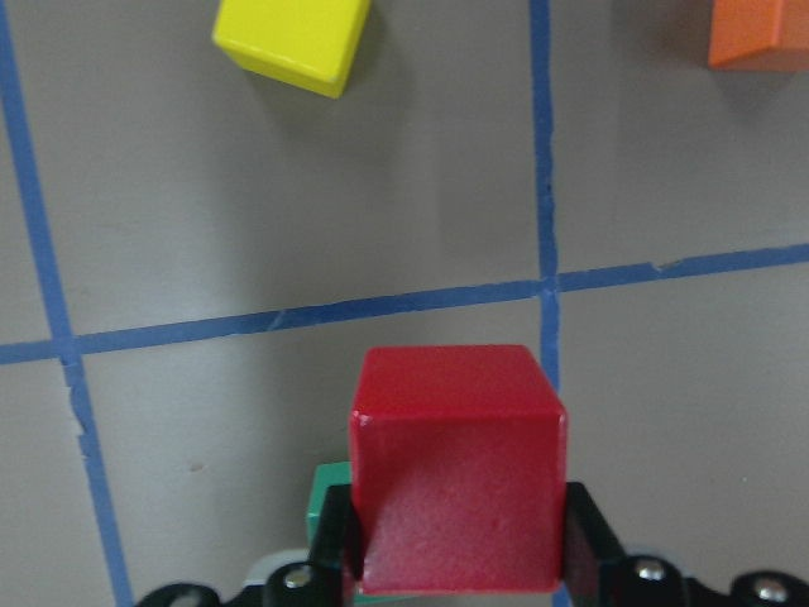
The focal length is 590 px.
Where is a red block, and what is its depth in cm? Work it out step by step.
Location: (459, 426)
Edge pixels: (353, 471), (564, 467)
Size in the image = √((564 - 353)² + (471 - 467)²) = 211 px
Real size ≈ 5.0 cm
Depth = focal length × real size / size in the image = 590 × 5.0 / 211 = 14.0 cm
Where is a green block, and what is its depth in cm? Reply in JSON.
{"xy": [330, 474], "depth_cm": 30.2}
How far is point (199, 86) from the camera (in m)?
0.273
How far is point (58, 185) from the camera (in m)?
0.278
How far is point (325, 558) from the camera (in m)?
0.119
